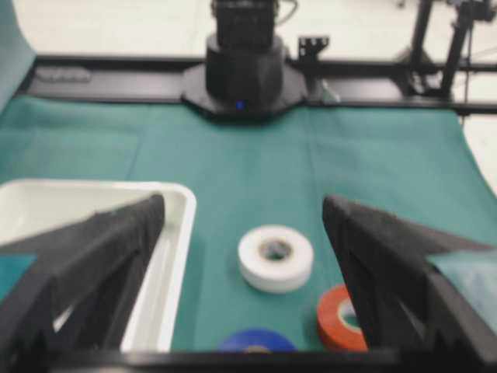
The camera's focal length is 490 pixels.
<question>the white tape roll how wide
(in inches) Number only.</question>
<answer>3.0</answer>
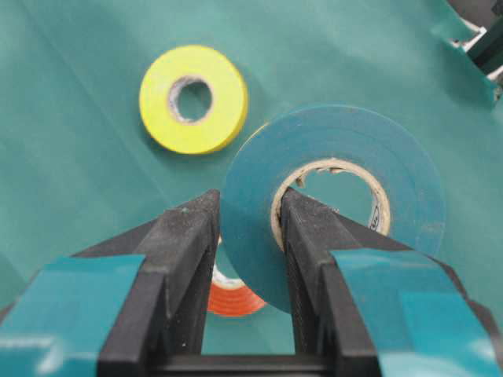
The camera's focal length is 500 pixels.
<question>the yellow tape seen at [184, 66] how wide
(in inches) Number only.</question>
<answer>3.1</answer>
